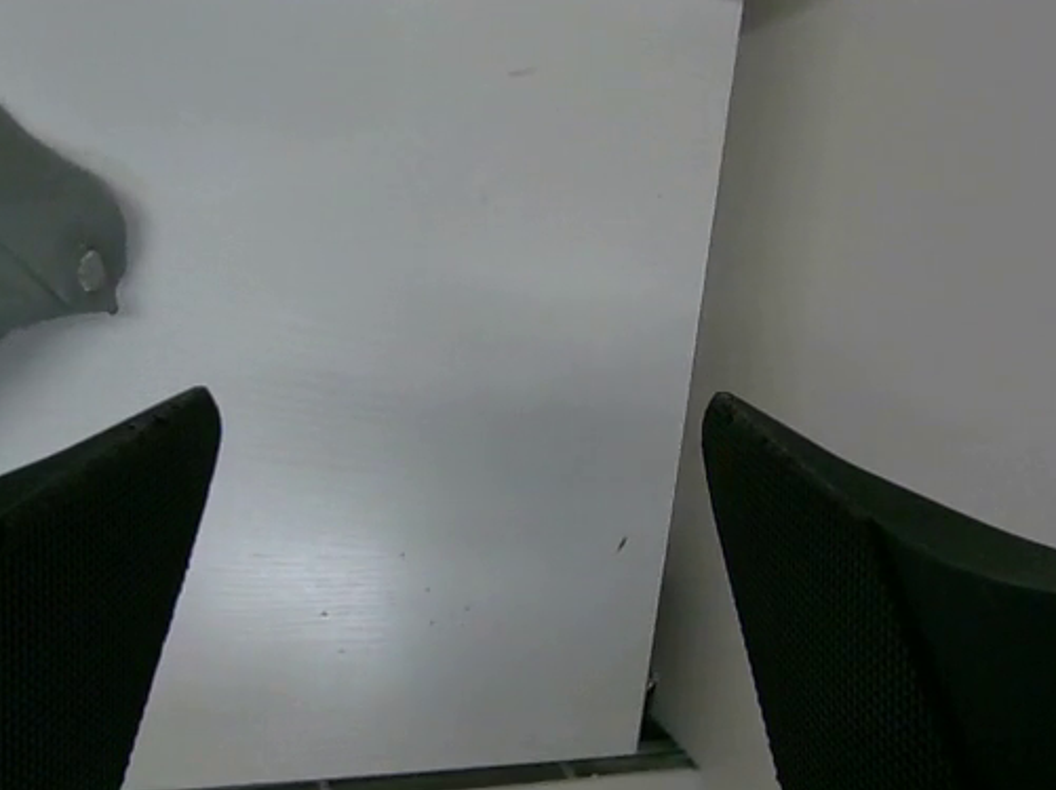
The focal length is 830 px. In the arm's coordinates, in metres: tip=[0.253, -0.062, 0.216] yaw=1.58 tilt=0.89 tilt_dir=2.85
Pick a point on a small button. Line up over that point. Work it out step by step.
Small button: pixel (91, 268)
Going straight down, the gripper lands at: (303, 332)
Offset right in the picture ≈ -0.077 m
Offset up in the picture ≈ 0.025 m
Picture right, in the arm's axes = (cos(yaw), sin(yaw)) = (cos(1.58), sin(1.58)) = (-0.009, 1.000)
Picture up, in the arm's axes = (-sin(yaw), cos(yaw)) = (-1.000, -0.009)
Move = offset right · picture right + offset up · picture up = -0.077 · (-0.009, 1.000) + 0.025 · (-1.000, -0.009) = (-0.024, -0.077) m
New position = tip + move = (0.253, -0.062) + (-0.024, -0.077) = (0.229, -0.139) m
Distance to move = √((-0.024)² + (-0.077)²) = 0.081 m
Lined up to begin with (within 0.02 m)? 0.081 ≥ 0.02, so no
